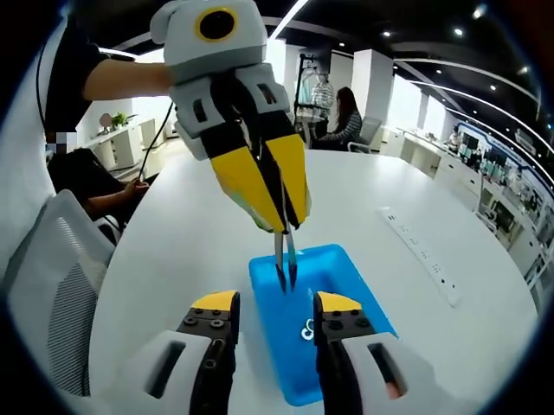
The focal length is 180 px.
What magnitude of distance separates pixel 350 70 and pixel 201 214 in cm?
478.3

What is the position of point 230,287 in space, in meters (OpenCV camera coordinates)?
(-0.063, 0.102, 0.224)

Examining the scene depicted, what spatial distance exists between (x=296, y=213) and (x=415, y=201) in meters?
0.562

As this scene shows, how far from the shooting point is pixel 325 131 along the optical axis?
2.183 m

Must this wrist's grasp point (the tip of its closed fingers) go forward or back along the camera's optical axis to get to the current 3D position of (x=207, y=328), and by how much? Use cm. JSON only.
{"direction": "back", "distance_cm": 6.0}

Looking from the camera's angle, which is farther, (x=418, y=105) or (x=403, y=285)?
(x=418, y=105)

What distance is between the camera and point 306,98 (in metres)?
1.569

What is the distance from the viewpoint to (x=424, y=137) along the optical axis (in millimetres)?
3150

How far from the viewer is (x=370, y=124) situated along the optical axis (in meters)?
1.876

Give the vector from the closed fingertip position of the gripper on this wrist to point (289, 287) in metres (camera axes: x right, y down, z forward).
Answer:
(0.011, 0.040, 0.103)

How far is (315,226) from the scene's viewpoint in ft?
1.108

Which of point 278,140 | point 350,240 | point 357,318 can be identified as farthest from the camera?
point 350,240

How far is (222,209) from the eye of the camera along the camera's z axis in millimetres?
364

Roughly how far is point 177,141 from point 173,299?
4.389 meters

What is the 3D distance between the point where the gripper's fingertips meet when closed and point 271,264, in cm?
8.6

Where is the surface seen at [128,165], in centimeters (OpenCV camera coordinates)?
(-265.3, -81.1, 236.7)

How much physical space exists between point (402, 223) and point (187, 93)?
458 millimetres

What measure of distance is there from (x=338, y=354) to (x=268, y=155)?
0.326 feet

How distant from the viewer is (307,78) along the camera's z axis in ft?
4.825

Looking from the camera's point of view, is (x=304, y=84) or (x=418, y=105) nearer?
(x=304, y=84)

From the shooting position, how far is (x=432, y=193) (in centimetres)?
53.3

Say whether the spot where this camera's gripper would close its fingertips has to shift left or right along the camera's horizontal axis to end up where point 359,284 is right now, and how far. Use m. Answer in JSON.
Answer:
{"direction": "right", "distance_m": 0.091}

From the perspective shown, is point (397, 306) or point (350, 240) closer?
point (397, 306)

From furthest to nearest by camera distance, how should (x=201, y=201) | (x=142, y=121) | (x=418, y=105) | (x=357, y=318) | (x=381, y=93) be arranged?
(x=418, y=105)
(x=381, y=93)
(x=142, y=121)
(x=201, y=201)
(x=357, y=318)

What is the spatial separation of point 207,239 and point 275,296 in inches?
6.04

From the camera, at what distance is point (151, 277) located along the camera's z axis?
0.213 metres

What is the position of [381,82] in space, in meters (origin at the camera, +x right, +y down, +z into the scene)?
(2.270, -2.837, 2.800)
